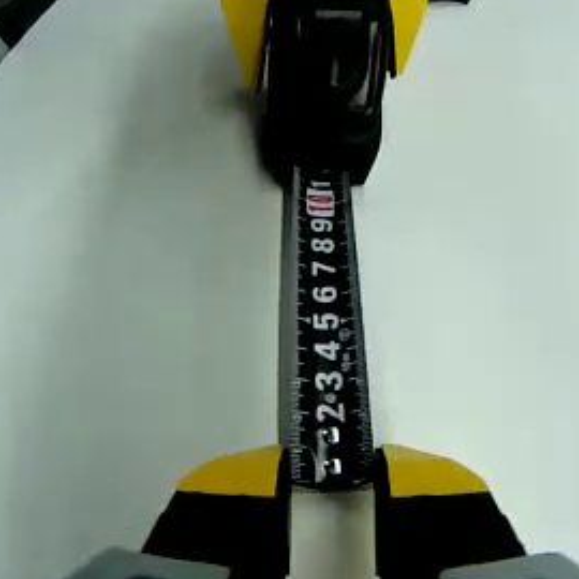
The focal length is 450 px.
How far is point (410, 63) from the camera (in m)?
0.264
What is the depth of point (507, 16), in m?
0.324
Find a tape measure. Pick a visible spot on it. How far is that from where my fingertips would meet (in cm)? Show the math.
Where the fingertips would meet: pixel (350, 441), depth ≈ 12.5 cm
Tape measure: pixel (327, 419), depth ≈ 11.9 cm
Forward = object depth - fingertip depth = 11.9 - 12.5 = -0.6 cm
Right of the fingertips ≈ -0.7 cm
Down from the fingertips ≈ -1.0 cm
Total distance = √(forward² + right² + down²) = √((-0.6)² + (-0.7)² + (-1.0)²) = 1.4 cm
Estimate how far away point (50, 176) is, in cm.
19.9
